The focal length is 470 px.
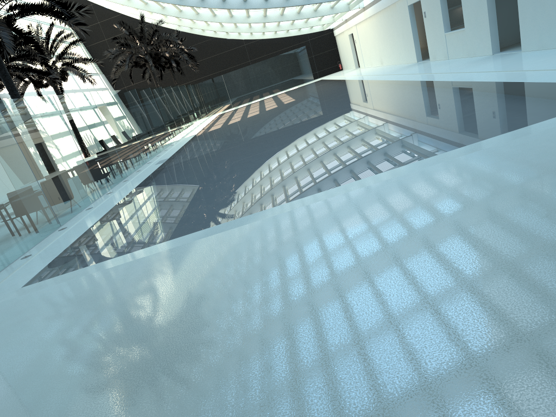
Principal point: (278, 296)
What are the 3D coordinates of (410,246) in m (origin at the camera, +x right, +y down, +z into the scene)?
(1.03, -0.39, 3.69)

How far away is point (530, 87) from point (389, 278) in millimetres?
6895

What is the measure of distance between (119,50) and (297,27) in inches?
490

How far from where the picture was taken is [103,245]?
742 centimetres

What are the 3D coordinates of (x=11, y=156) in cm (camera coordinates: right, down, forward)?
(-515, -270, 913)

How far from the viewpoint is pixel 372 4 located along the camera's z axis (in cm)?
2500

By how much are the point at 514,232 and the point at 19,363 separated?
405 centimetres

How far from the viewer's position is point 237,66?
39.3 metres

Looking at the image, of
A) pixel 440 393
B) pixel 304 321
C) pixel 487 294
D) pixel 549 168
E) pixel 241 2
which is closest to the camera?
pixel 440 393

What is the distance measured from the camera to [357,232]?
4.32 metres

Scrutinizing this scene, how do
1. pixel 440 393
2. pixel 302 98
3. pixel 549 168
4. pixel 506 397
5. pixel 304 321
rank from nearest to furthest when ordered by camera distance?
pixel 506 397 < pixel 440 393 < pixel 304 321 < pixel 549 168 < pixel 302 98

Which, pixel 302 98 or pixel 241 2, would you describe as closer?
pixel 241 2

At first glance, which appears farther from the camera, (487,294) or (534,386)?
(487,294)

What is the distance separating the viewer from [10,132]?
30.6ft

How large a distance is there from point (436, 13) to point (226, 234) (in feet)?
53.9

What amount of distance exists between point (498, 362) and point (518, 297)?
60 centimetres

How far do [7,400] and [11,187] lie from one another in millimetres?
6784

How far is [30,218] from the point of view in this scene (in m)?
9.15

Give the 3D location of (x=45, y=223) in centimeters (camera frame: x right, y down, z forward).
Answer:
(-474, -149, 966)

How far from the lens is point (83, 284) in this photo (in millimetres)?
5612

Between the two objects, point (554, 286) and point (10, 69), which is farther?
point (10, 69)

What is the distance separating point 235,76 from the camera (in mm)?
38477

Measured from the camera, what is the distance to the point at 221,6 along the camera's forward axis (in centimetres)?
2145
